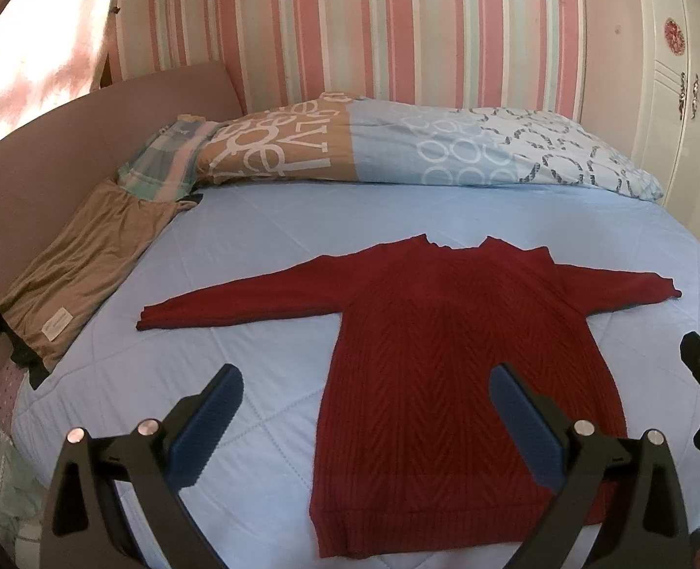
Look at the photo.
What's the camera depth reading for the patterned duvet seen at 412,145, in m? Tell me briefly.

It's about 0.796 m away.

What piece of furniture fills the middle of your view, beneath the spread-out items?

Bed

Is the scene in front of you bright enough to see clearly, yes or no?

Yes

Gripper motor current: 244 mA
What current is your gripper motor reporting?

244 mA

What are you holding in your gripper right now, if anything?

Nothing

